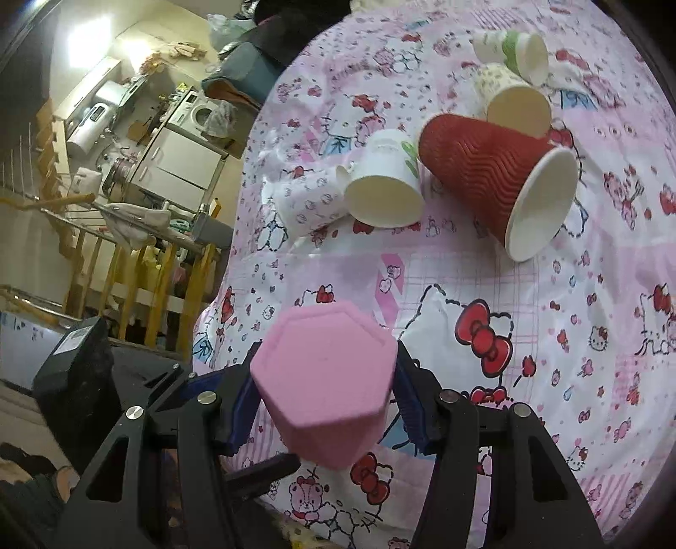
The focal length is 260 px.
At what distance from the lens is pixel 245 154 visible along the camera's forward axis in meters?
0.480

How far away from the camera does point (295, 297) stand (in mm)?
296

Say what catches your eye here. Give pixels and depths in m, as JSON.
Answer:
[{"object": "pink faceted cup", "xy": [325, 380], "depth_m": 0.090}]

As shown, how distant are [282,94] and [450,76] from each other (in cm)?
33.1

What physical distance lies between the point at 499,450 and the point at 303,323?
3.57 inches

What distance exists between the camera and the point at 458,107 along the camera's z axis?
0.746 ft

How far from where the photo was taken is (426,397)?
0.248 ft

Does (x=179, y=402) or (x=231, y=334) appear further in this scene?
(x=231, y=334)

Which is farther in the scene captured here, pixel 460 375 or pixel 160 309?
pixel 160 309

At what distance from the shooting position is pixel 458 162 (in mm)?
151

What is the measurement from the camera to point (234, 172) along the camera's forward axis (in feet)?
7.018

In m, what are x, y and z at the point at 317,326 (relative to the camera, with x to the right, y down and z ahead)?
(-0.004, 0.019, 0.107)

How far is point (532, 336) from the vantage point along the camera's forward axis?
0.135 metres

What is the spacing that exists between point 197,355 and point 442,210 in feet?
1.273

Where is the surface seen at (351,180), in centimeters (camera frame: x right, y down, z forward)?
(1.9, -8.2, 20.2)

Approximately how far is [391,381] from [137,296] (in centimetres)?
185.8

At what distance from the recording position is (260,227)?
1.191 ft

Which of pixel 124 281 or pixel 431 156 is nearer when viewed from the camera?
pixel 431 156
